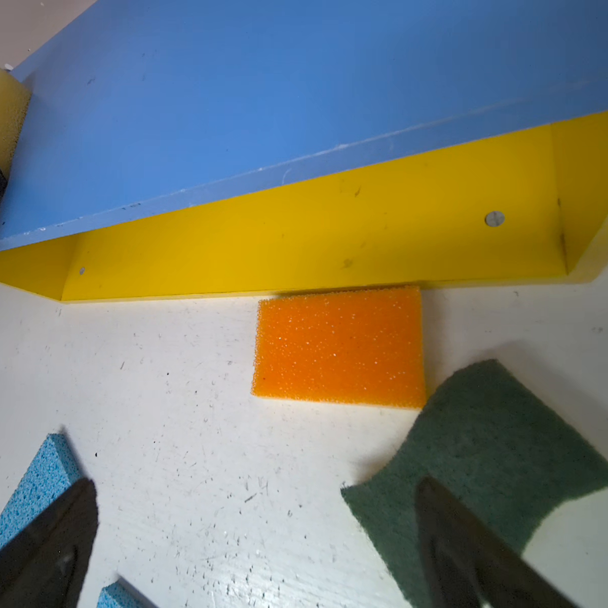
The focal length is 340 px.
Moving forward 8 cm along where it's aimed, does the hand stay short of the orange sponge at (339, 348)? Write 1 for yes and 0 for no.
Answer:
1
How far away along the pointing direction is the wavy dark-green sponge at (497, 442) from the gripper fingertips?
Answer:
roughly 6.0 cm
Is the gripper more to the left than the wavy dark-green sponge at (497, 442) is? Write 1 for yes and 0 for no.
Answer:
1
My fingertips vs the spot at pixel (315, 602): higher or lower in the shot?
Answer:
higher
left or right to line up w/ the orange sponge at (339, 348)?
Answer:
right
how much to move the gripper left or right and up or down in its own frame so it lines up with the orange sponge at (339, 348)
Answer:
5.4 cm right, then 3.9 cm down
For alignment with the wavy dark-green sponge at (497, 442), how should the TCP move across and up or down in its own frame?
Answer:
11.8 cm right, then 4.5 cm down
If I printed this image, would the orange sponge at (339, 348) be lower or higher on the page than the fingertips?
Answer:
higher
